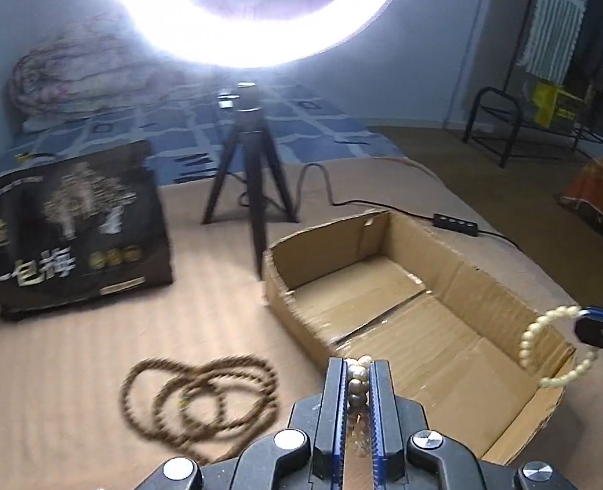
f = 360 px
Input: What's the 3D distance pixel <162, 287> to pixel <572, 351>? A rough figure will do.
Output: 41 cm
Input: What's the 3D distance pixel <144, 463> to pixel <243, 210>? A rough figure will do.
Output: 35 cm
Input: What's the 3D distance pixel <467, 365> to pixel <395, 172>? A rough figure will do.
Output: 42 cm
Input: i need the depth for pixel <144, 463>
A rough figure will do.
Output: 22 cm
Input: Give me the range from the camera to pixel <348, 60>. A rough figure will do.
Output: 164 cm
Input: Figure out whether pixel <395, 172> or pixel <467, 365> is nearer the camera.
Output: Pixel <467, 365>
